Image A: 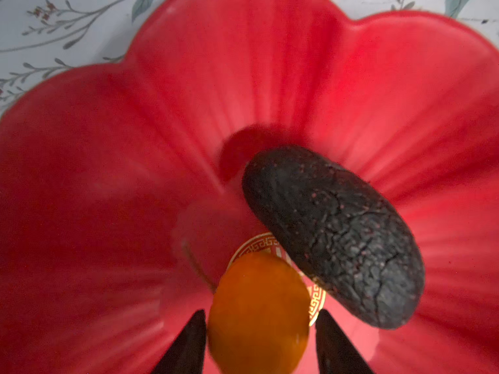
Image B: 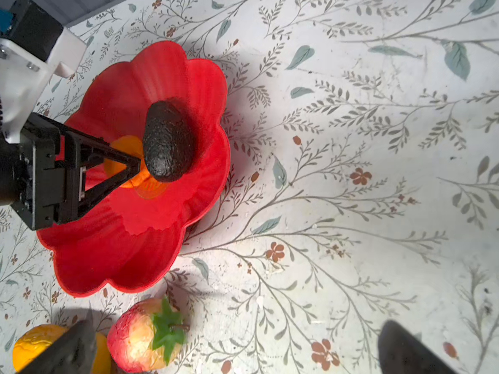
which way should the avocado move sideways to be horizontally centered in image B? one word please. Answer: right
